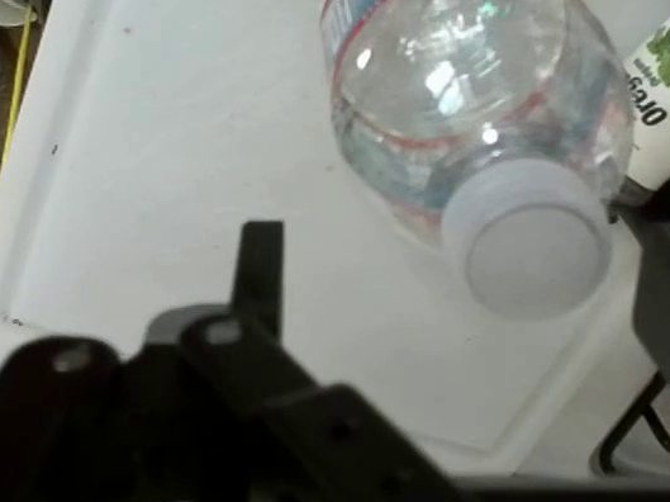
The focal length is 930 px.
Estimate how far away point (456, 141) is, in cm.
17.7
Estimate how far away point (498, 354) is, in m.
0.436
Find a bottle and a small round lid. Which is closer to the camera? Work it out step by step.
Bottle: at (476, 81), depth ≈ 18.0 cm
Small round lid: at (521, 221), depth ≈ 15.4 cm
Comparison: 15.4 < 18.0
Closer to the camera: small round lid
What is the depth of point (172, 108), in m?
0.364
